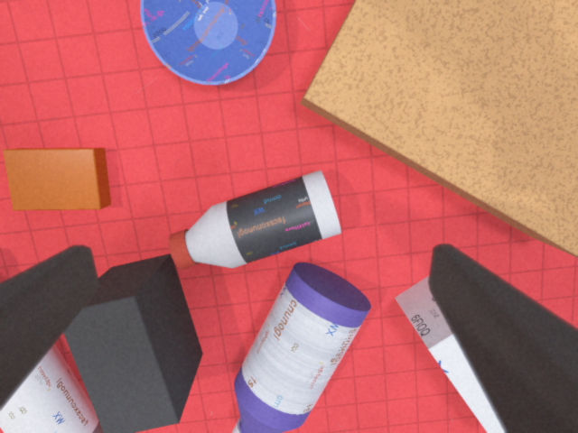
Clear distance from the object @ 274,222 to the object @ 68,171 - 0.06m
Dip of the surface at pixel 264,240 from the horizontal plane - 15 degrees
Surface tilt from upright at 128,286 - 0 degrees
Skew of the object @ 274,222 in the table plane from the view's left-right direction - 18 degrees
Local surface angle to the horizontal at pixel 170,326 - 90 degrees
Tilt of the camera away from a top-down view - 13 degrees
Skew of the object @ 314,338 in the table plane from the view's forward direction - 31 degrees
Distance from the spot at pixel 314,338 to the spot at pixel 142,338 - 0.12m
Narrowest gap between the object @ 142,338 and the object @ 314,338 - 0.03m
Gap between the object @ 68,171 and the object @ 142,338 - 0.05m
